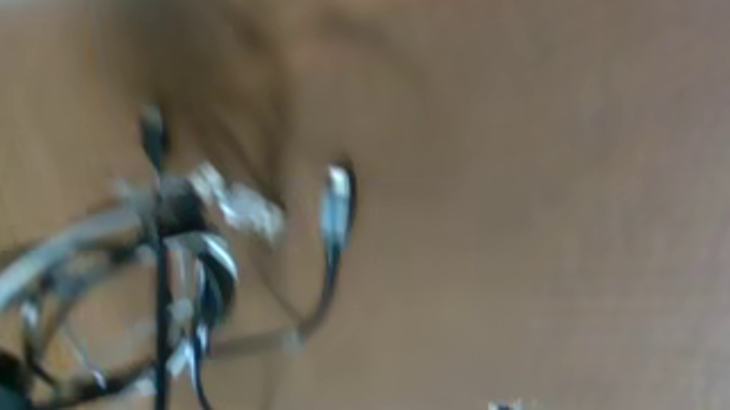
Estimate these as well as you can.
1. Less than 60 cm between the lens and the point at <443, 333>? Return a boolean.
true
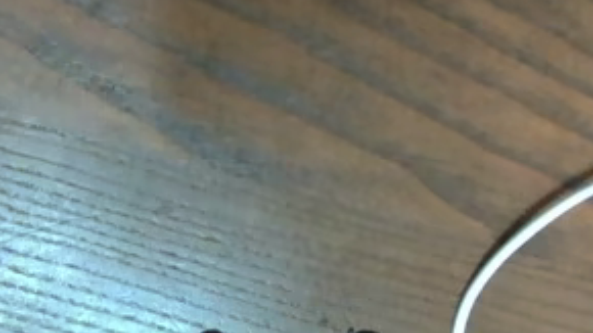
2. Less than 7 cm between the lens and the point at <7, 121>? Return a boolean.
false
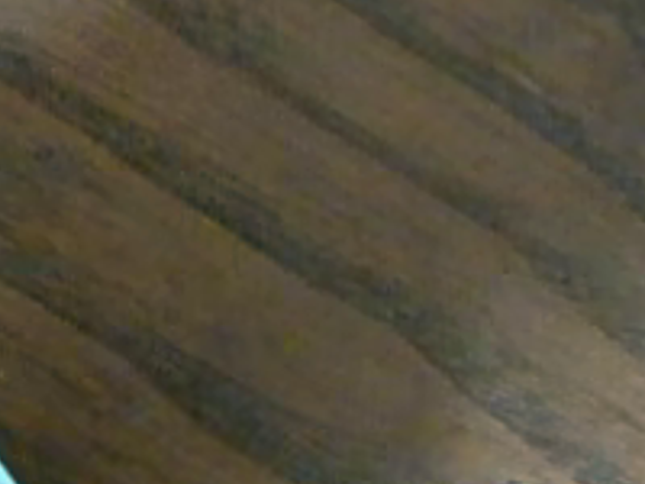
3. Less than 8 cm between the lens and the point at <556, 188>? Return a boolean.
false
